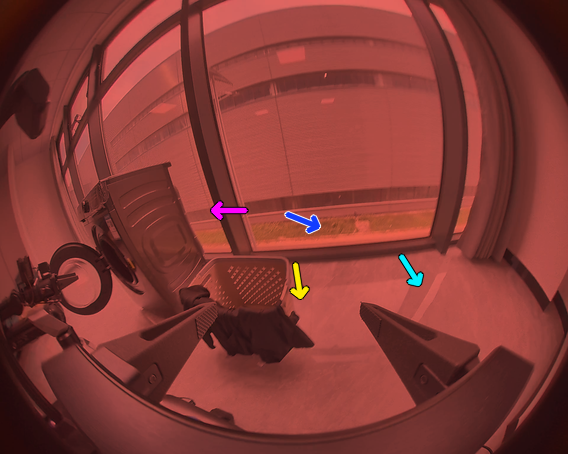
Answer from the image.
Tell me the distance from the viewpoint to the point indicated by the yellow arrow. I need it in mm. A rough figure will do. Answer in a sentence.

In this image, the depth of the point indicated by the yellow arrow is roughly 821 millimetres.

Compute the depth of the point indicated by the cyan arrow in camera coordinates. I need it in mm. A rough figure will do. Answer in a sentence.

Measured from the camera, the point indicated by the cyan arrow is 683 millimetres away.

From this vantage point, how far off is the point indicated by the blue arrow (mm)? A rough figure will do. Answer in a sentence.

From the viewpoint of this photo, the point indicated by the blue arrow is 1030 millimetres away.

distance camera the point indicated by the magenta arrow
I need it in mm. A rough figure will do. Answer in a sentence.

The point indicated by the magenta arrow has a depth from the camera of 1055 millimetres.

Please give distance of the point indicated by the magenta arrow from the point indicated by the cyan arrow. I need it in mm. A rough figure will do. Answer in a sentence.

The segment joining the point indicated by the magenta arrow and the point indicated by the cyan arrow has a length of 1419 millimetres.

